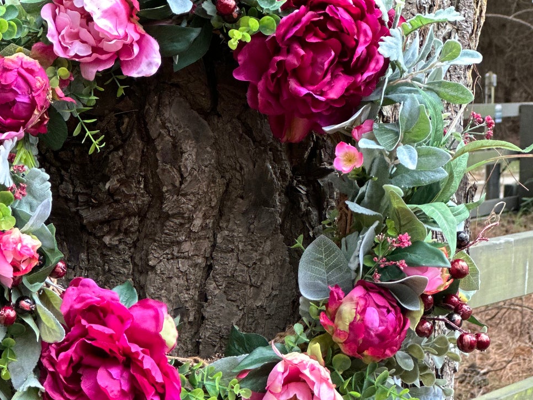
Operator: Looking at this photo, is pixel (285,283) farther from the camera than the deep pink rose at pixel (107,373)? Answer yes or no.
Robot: yes
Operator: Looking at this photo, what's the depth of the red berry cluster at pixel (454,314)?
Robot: about 1108 millimeters
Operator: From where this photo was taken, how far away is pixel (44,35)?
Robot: about 1041 millimeters
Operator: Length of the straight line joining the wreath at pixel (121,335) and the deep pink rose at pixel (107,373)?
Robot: about 32 millimeters
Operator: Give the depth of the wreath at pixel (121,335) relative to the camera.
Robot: about 995 millimeters
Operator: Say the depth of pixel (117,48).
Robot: about 1008 millimeters
